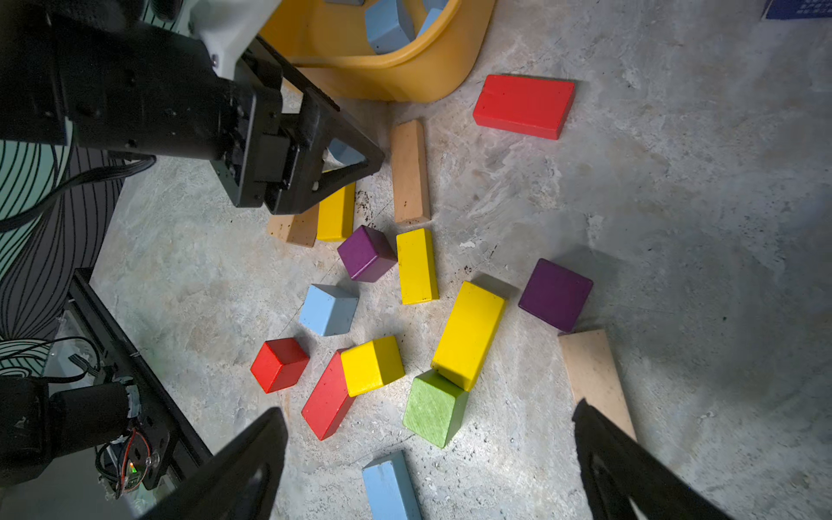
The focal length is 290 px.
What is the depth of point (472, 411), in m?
0.20
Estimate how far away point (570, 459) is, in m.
0.17
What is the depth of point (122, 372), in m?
0.36
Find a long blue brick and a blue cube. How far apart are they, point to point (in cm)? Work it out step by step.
Long blue brick: pixel (390, 489), depth ≈ 19.9 cm
Blue cube: pixel (328, 310), depth ≈ 22.1 cm
Difference in the image plane ≈ 12.0 cm
Depth difference = 22.1 − 19.9 = 2.2 cm
Distance = √(difference in the image plane² + depth difference²) = √(12.0² + 2.2²) = 12.2 cm
